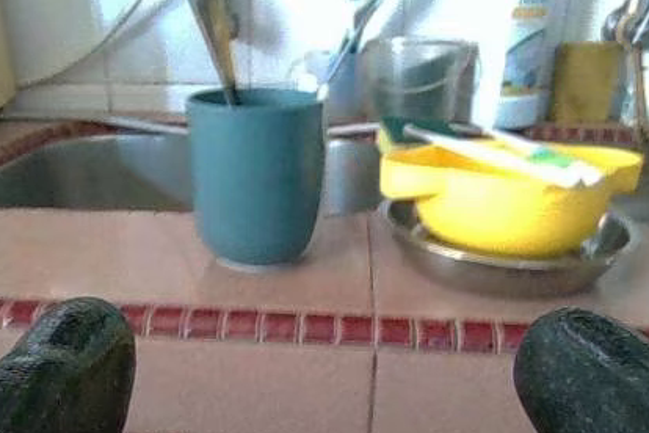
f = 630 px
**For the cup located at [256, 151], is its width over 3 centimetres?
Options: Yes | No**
Yes

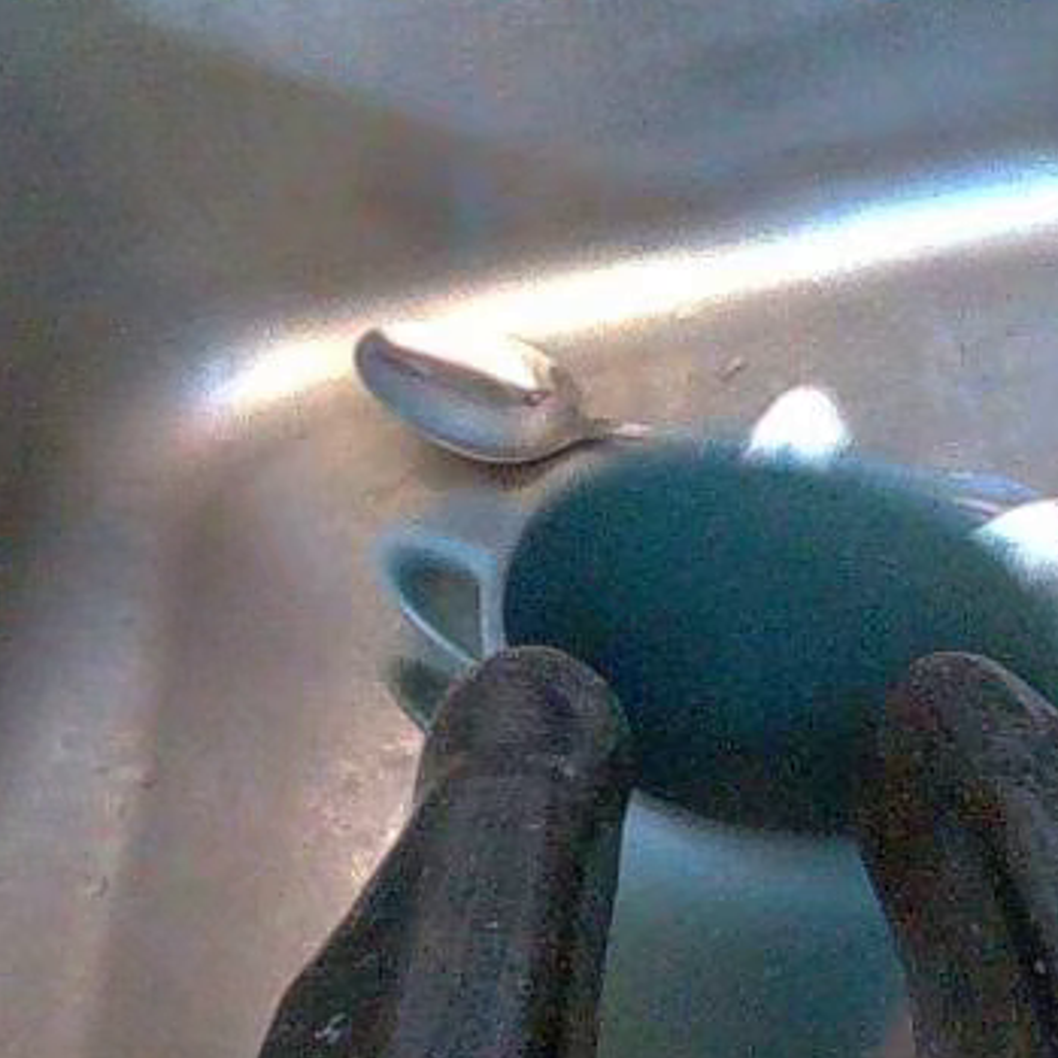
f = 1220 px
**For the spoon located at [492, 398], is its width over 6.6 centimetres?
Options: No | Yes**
No

